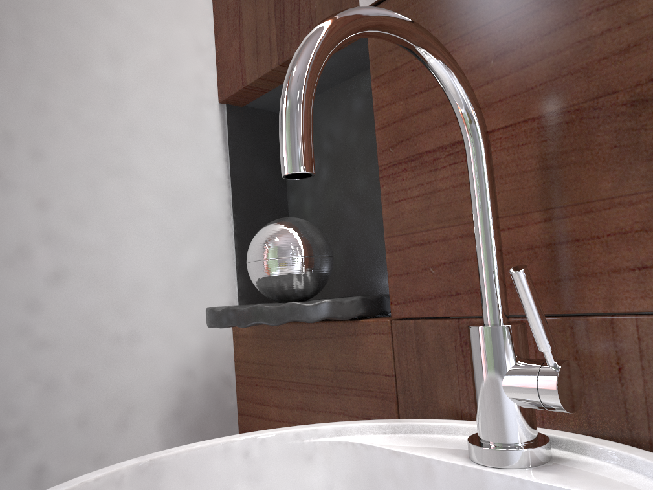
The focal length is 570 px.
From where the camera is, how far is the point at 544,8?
441 millimetres

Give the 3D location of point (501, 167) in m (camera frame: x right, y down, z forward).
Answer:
(0.14, -0.06, 0.47)

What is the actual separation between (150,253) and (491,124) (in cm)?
47

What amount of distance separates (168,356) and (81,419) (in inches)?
4.9

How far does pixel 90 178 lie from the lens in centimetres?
71

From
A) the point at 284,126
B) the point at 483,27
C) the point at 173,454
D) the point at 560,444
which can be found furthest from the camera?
the point at 483,27

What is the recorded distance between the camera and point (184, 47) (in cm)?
81

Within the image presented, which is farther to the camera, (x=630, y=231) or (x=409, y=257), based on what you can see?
(x=409, y=257)

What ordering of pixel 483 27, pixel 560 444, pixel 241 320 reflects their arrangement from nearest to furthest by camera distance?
pixel 560 444 → pixel 483 27 → pixel 241 320

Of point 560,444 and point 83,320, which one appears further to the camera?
point 83,320

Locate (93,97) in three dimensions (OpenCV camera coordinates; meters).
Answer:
(-0.29, -0.19, 0.72)

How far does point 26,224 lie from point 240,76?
1.10 feet

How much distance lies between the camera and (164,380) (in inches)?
29.2

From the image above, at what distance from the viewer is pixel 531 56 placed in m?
0.45

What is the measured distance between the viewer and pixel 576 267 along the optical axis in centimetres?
42

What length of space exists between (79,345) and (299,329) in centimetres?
26

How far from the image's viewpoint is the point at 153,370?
0.73 meters

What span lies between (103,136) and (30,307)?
0.75 feet

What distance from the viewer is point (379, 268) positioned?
2.45ft

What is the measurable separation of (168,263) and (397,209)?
35 centimetres

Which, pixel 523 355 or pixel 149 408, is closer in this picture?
pixel 523 355

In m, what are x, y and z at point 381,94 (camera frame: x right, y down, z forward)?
(0.06, -0.15, 0.58)

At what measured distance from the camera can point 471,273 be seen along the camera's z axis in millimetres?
495
